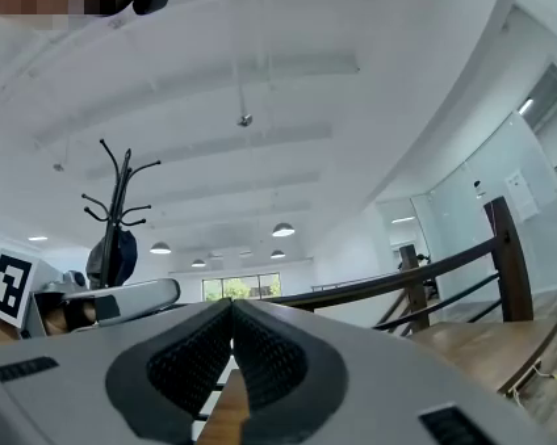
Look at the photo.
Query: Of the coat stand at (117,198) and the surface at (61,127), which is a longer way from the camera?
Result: surface at (61,127)
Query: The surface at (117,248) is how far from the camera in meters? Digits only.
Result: 0.71
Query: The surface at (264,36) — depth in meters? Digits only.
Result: 2.11
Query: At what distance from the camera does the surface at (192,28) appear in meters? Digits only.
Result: 1.75
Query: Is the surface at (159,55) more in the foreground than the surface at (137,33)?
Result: No.
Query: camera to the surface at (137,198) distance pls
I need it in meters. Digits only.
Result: 4.87
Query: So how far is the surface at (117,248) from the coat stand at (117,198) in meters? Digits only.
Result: 0.27
